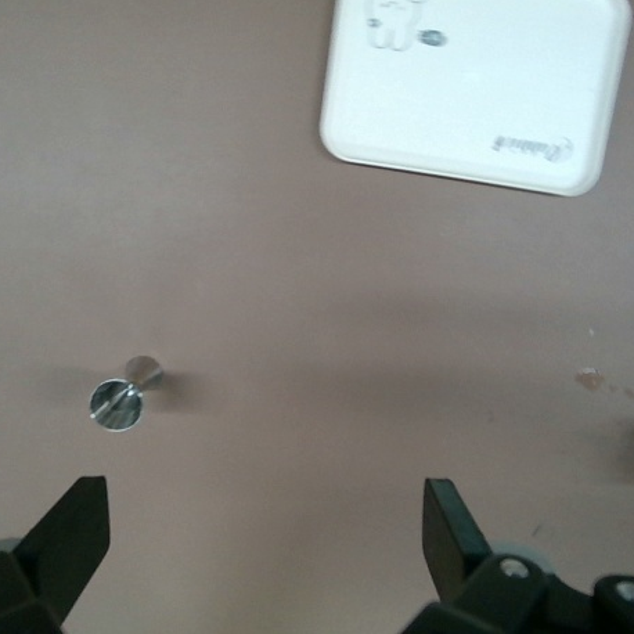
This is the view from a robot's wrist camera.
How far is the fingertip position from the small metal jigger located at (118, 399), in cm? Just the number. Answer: 35.5
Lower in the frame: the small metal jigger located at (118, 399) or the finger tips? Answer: the finger tips
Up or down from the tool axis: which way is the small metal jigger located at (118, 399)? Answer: down
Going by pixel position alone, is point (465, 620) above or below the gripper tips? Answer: below
